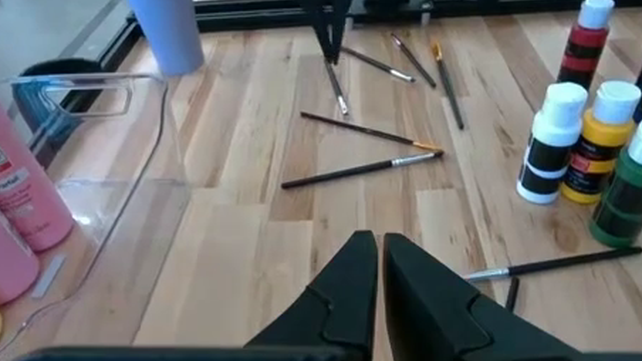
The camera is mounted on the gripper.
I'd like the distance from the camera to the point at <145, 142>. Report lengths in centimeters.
48.9 cm.
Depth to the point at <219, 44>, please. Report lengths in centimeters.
64.8 cm.
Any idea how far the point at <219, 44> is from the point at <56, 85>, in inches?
11.5 in.
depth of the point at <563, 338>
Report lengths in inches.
11.3 in.
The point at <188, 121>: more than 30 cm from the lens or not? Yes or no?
Yes.
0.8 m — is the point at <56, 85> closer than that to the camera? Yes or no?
Yes.
